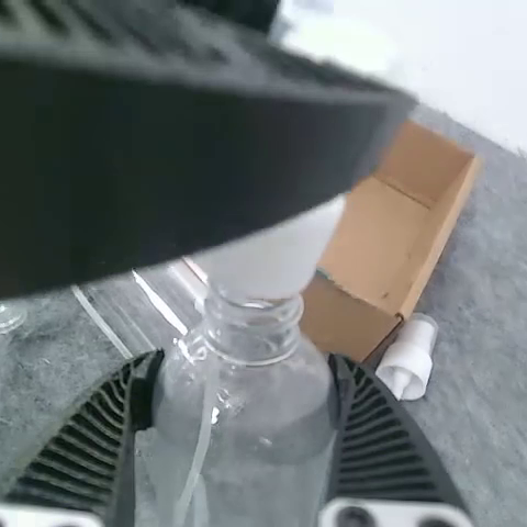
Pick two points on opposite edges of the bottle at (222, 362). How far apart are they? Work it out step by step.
True size ≈ 3.9 cm
Opposite edges: (164, 361), (326, 365)
Size in the image = √((326 − 164)² + (365 − 361)²) = 162 px
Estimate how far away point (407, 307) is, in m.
0.217
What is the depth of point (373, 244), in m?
0.312
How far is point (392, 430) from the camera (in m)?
0.094
